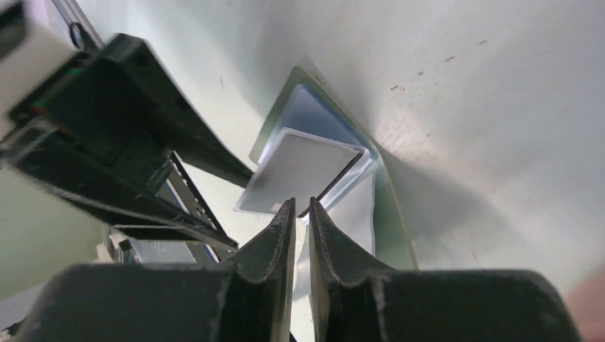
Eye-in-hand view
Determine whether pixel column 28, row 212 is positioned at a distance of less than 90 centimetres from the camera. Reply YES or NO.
NO
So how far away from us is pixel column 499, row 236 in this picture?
The camera is separated from pixel column 499, row 236 by 15.4 centimetres.
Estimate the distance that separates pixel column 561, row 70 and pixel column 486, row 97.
The segment joining pixel column 561, row 70 and pixel column 486, row 97 has a length of 2.7 centimetres.
